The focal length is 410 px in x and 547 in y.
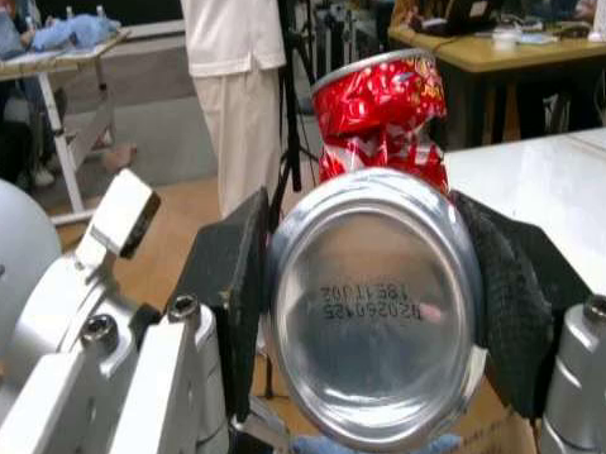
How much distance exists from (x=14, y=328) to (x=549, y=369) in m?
0.289

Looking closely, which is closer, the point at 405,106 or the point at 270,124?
the point at 405,106

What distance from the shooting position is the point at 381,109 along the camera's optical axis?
0.425 ft

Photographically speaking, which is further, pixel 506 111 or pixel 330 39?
pixel 330 39

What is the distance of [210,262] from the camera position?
101 millimetres

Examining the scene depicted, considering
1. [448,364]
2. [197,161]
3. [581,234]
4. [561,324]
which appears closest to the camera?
[561,324]

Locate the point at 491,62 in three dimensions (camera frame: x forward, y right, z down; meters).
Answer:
(1.428, 0.674, -0.441)

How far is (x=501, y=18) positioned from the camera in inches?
74.81

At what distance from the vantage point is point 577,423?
7.7 centimetres

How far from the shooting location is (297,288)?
11.4cm

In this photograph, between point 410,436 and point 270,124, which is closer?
point 410,436

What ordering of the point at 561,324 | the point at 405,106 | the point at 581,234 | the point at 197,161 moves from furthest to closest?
the point at 197,161, the point at 581,234, the point at 405,106, the point at 561,324

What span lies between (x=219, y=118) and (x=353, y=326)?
1106 millimetres

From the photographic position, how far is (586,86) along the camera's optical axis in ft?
6.137

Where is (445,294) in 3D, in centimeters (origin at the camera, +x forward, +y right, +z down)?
(10.5, 3.7, 1.3)

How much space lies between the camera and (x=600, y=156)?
2.288 feet

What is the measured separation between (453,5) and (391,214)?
76.66 inches

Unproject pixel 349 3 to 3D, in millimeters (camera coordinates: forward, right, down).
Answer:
(3468, 403, -1442)

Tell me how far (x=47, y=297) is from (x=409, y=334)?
0.241m

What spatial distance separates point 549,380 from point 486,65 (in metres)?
1.538

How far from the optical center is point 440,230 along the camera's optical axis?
103 millimetres

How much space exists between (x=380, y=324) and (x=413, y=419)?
21 millimetres

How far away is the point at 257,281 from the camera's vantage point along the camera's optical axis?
0.360 ft
